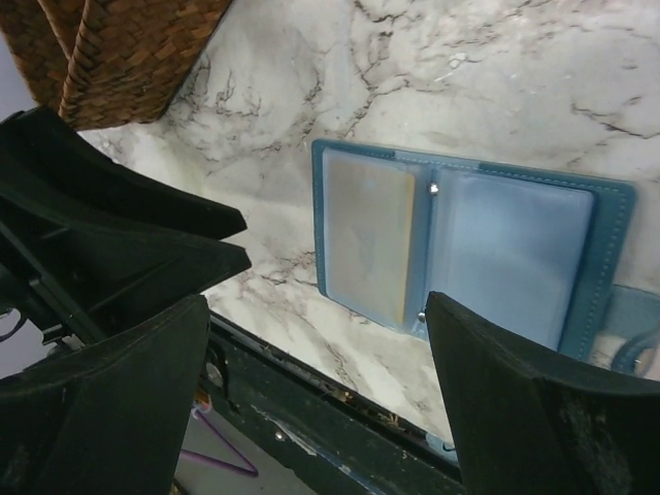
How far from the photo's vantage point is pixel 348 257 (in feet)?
0.774

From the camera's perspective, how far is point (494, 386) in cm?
8.8

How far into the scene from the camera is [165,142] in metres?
0.354

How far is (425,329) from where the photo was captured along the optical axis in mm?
219

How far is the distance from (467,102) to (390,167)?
0.045 m

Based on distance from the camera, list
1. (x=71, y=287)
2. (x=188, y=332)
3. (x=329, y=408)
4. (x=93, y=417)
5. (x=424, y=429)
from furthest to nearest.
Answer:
(x=329, y=408) → (x=424, y=429) → (x=71, y=287) → (x=188, y=332) → (x=93, y=417)

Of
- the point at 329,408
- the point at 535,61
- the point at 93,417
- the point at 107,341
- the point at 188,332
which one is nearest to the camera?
the point at 93,417

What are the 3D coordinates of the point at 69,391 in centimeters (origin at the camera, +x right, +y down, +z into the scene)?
(-4.6, 2.5, 7.0)

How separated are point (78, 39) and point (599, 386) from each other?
0.268 meters

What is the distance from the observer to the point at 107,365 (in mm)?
83

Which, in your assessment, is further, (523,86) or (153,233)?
(153,233)

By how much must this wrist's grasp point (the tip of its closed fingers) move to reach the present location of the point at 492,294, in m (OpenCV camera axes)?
(0.078, 0.000, 0.033)

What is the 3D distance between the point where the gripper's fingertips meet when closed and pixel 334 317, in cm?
13.4

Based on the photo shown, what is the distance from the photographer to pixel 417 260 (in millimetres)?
203

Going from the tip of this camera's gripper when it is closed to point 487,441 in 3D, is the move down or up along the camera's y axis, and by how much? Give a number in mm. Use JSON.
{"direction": "down", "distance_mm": 25}

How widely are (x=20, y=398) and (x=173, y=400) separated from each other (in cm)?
5.8

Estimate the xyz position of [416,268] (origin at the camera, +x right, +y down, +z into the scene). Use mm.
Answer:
(42, 10, 205)

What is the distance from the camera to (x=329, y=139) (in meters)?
0.228

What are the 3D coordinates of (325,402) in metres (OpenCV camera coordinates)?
(-0.006, 0.125, 0.331)

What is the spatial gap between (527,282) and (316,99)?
0.473 feet

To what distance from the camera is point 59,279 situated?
0.176m

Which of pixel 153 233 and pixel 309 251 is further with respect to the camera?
pixel 309 251

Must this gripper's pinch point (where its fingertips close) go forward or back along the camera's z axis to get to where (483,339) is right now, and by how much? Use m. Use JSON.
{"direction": "back", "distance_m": 0.053}

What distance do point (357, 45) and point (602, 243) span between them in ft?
0.458

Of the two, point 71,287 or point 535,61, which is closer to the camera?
point 535,61

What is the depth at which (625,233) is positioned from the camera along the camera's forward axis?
142 millimetres

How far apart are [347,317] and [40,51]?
314 mm
